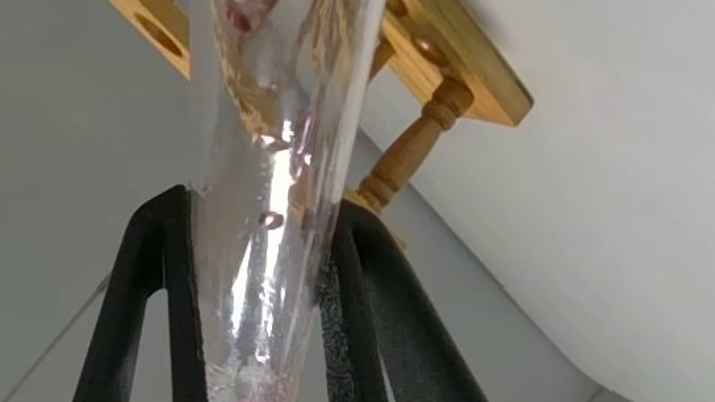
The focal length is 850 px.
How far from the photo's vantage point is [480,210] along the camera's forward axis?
57.6 centimetres

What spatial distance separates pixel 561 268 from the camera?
0.559m

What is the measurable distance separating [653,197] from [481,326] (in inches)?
13.58

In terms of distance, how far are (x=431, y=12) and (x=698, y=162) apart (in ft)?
0.358

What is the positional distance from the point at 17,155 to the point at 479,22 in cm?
29.9

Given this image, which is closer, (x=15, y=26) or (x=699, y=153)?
(x=699, y=153)

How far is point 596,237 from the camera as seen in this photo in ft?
1.536

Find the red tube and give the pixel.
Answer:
(271, 178)

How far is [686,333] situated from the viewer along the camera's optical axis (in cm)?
50.0

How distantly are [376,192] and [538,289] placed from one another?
31.8cm

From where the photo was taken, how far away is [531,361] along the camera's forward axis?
0.744m

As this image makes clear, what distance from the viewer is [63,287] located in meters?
0.533

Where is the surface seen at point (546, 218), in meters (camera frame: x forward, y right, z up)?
(0.500, 0.101, -0.011)

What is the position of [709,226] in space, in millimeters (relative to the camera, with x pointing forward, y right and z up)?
(369, 135, -11)

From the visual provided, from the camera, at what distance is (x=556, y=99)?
36.6 cm

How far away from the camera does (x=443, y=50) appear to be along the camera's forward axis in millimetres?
356

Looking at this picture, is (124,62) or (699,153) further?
(124,62)

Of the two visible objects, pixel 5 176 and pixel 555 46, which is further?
pixel 5 176
